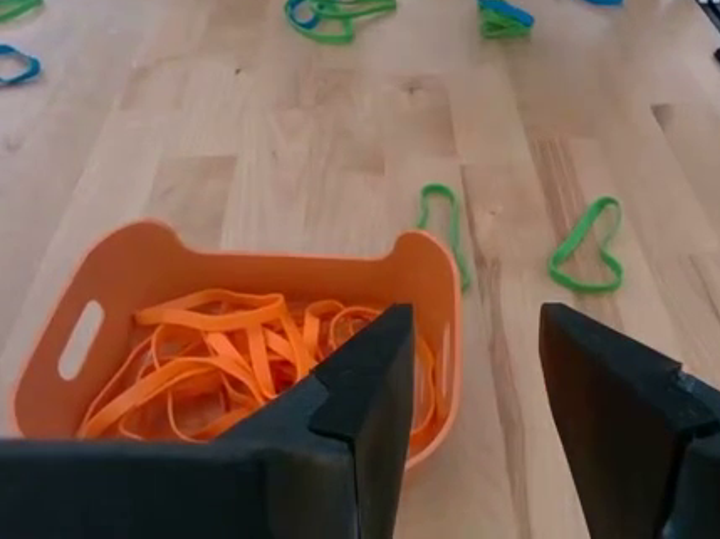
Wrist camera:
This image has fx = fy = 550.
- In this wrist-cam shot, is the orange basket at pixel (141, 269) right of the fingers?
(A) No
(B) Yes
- (A)
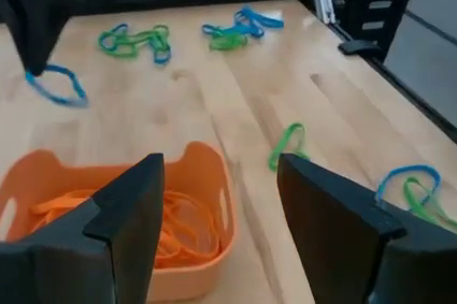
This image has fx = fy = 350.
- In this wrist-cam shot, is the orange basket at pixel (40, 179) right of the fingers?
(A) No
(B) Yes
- (A)
